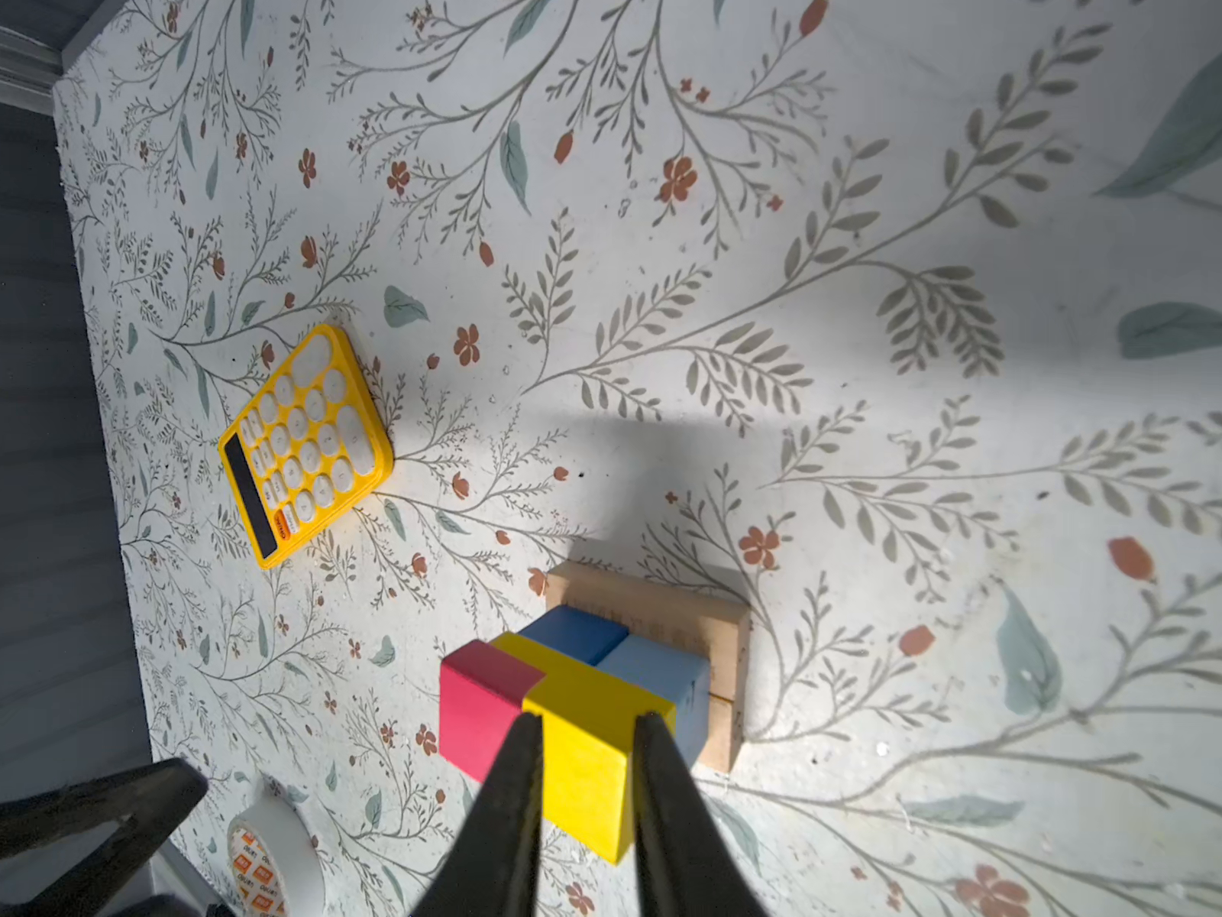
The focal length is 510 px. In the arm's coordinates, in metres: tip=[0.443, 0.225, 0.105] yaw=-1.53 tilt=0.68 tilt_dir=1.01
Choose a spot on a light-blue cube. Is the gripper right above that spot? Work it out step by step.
Light-blue cube: pixel (663, 670)
Spot straight below the gripper: (737, 581)
Gap right in the image ≈ -0.014 m
Gap up in the image ≈ -0.020 m
Image right, in the arm's axes = (cos(yaw), sin(yaw)) = (cos(-1.53), sin(-1.53)) = (0.041, -0.999)
Image up, in the arm's axes = (-sin(yaw), cos(yaw)) = (0.999, 0.041)
Move = gap right × image right + gap up × image up = -0.014 × (0.041, -0.999) + (-0.020) × (0.999, 0.041) = (-0.021, 0.013) m
Goal = tip + move = (0.443, 0.225) + (-0.021, 0.013) = (0.422, 0.238) m
Distance to move = √((-0.021)² + 0.013²) = 0.025 m
Lined up (within 0.02 m)? 0.025 ≥ 0.02, so no
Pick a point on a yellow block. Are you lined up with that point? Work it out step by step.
Yellow block: pixel (586, 704)
Spot straight below the gripper: (737, 581)
Gap right in the image ≈ -0.018 m
Gap up in the image ≈ -0.013 m
Image right, in the arm's axes = (cos(yaw), sin(yaw)) = (cos(-1.53), sin(-1.53)) = (0.041, -0.999)
Image up, in the arm's axes = (-sin(yaw), cos(yaw)) = (0.999, 0.041)
Move = gap right × image right + gap up × image up = -0.018 × (0.041, -0.999) + (-0.013) × (0.999, 0.041) = (-0.014, 0.017) m
Goal = tip + move = (0.443, 0.225) + (-0.014, 0.017) = (0.429, 0.242) m
Distance to move = √((-0.014)² + 0.017²) = 0.022 m
Lined up (within 0.02 m)? 0.022 ≥ 0.02, so no
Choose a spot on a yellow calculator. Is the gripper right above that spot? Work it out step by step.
Yellow calculator: pixel (306, 447)
Spot straight below the gripper: (737, 581)
Gap right in the image ≈ -0.232 m
Gap up in the image ≈ 0.031 m
Image right, in the arm's axes = (cos(yaw), sin(yaw)) = (cos(-1.53), sin(-1.53)) = (0.041, -0.999)
Image up, in the arm's axes = (-sin(yaw), cos(yaw)) = (0.999, 0.041)
Move = gap right × image right + gap up × image up = -0.232 × (0.041, -0.999) + 0.031 × (0.999, 0.041) = (0.021, 0.233) m
Goal = tip + move = (0.443, 0.225) + (0.021, 0.233) = (0.464, 0.458) m
Distance to move = √(0.021² + 0.233²) = 0.234 m
Lined up (within 0.02 m)? 0.234 ≥ 0.02, so no
